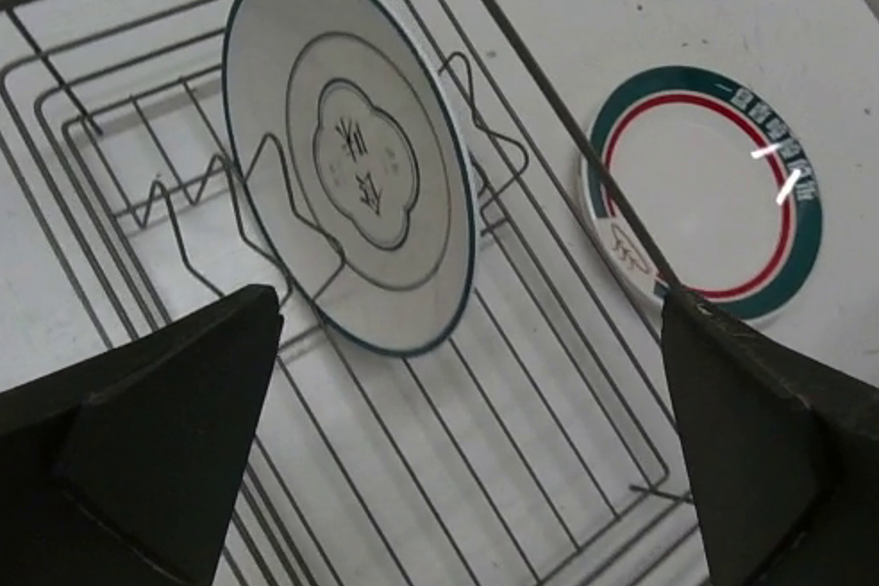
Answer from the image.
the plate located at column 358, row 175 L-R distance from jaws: Left by 6.2 centimetres
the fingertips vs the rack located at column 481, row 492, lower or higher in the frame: Higher
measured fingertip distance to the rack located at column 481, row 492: 30.9 centimetres
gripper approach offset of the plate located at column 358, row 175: 16.1 centimetres
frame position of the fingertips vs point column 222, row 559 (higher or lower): Higher
